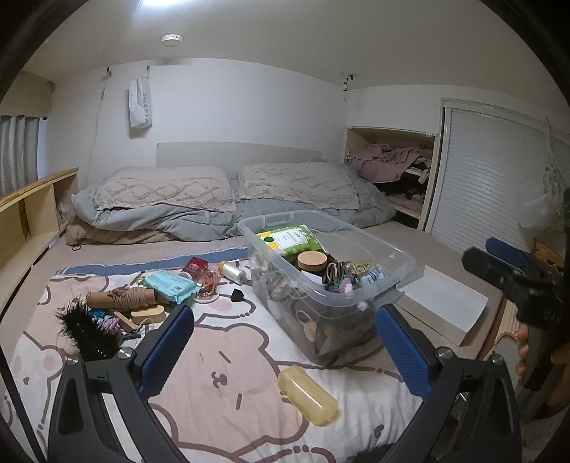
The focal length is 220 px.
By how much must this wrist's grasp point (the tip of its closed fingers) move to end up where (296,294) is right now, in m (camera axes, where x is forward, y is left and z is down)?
(0.254, -0.023, 0.054)

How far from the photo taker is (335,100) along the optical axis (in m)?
1.408

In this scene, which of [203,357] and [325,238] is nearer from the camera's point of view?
[203,357]

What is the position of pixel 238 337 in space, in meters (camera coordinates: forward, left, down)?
(0.435, 0.097, 0.199)

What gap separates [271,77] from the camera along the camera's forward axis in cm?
114.7

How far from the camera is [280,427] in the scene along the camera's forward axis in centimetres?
25.0

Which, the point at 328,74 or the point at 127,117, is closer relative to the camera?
the point at 127,117

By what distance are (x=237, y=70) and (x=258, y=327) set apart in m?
1.420

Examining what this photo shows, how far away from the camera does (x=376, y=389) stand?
12.21 inches

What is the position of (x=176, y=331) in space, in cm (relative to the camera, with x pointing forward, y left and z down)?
(8.8, 5.0, 4.1)

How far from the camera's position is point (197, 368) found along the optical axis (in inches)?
13.37

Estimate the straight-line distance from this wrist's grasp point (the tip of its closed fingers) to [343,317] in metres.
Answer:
0.245

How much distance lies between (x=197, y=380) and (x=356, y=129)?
5.939 feet

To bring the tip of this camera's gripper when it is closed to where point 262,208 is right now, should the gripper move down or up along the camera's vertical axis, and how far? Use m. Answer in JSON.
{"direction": "up", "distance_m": 0.200}

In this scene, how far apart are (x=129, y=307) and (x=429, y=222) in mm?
1426

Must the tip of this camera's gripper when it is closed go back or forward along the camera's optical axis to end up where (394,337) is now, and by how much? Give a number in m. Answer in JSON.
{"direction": "back", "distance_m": 0.043}

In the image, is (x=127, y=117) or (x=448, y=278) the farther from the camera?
(x=127, y=117)

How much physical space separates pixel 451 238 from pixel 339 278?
1.002 metres

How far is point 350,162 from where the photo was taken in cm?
158.2

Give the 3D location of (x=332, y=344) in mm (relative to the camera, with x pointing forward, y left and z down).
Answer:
(377, -93, 190)

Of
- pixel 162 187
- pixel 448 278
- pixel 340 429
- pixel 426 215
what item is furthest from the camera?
pixel 426 215

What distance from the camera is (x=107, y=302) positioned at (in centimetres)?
38.5

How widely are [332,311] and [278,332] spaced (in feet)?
0.629

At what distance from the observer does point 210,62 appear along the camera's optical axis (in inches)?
36.90

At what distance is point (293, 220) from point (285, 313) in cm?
29.5

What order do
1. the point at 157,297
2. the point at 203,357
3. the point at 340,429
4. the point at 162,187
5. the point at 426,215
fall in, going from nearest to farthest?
the point at 340,429
the point at 203,357
the point at 157,297
the point at 162,187
the point at 426,215

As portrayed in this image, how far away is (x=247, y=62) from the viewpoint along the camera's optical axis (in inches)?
40.57
